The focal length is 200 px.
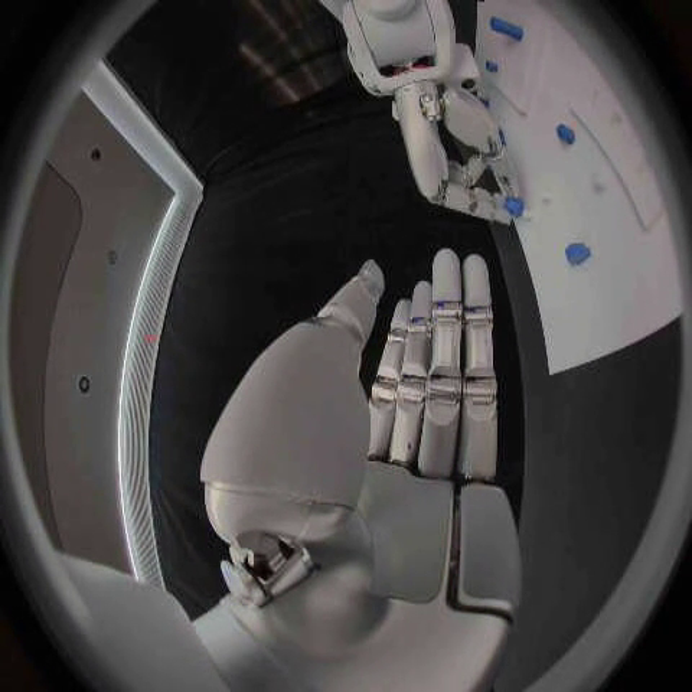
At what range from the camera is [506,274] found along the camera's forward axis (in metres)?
0.234

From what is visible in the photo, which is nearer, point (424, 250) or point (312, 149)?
point (424, 250)

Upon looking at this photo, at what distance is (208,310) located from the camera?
820 millimetres

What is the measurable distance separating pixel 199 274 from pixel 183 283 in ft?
0.502

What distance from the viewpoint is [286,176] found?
96.1 centimetres

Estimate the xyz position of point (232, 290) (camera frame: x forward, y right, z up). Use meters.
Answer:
(0.818, -0.550, 0.210)

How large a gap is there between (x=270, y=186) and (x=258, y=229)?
292mm

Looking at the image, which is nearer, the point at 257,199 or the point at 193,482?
the point at 193,482

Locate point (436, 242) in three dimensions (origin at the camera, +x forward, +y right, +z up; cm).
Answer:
(66.5, 32.8, 31.4)

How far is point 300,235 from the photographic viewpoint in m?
0.811

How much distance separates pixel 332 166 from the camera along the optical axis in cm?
89.6

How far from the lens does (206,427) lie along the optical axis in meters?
0.682

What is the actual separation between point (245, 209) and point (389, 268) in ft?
2.991

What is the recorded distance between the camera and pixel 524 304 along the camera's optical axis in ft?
0.680

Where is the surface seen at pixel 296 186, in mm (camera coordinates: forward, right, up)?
(913, -289, 694)

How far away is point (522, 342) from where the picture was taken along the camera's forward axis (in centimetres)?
21.2

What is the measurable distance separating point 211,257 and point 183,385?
1.930ft

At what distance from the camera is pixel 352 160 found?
2.881 feet

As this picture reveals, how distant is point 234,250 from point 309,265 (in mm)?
487

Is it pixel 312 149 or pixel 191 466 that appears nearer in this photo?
pixel 191 466

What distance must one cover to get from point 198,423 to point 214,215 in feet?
3.507
